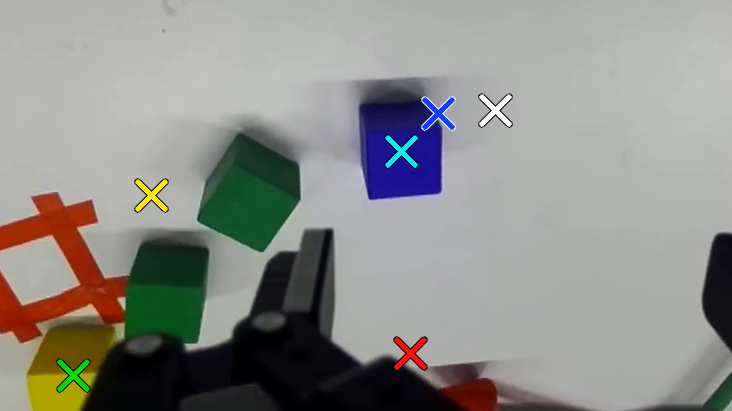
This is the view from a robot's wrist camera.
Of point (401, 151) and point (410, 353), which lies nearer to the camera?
point (401, 151)
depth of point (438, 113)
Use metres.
0.482
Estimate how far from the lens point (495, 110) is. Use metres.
0.486
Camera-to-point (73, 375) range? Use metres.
0.489
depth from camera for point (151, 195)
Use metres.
0.485
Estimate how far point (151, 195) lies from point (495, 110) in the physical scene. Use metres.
0.252
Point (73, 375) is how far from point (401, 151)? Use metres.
0.279
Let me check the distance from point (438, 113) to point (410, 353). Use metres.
0.216
